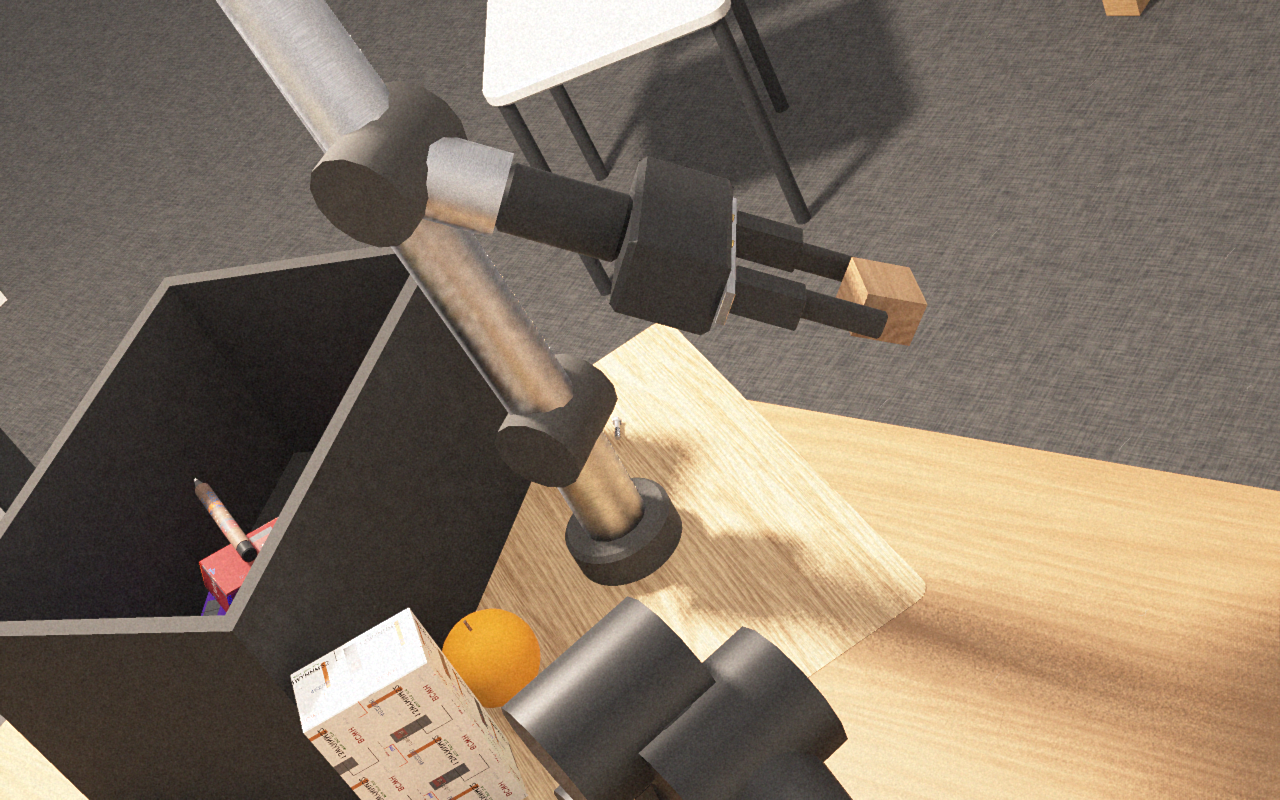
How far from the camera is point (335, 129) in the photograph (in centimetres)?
103.9

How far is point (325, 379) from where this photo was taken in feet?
5.217

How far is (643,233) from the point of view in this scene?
1.026m

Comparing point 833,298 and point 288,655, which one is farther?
point 288,655

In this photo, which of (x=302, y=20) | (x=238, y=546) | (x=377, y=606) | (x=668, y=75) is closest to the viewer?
(x=302, y=20)

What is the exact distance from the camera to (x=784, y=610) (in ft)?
4.250

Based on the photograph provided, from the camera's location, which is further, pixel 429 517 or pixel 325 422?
pixel 325 422

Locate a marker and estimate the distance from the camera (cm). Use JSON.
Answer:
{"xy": [225, 522], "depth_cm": 147.4}

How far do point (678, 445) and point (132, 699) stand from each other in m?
0.479

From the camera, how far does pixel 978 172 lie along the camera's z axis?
303.0 centimetres

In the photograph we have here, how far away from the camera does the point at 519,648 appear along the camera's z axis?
130.5 cm

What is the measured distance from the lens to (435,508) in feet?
4.561

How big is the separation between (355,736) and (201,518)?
1.475 ft

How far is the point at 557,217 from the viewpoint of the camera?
105.3 cm

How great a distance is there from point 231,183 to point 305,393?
266.5 centimetres

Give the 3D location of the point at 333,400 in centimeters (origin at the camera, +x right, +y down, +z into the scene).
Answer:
(-27.9, 0.0, 161.0)

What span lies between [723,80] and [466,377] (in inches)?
88.89

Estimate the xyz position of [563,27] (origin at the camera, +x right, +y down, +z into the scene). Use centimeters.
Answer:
(-13.0, -63.2, 300.3)
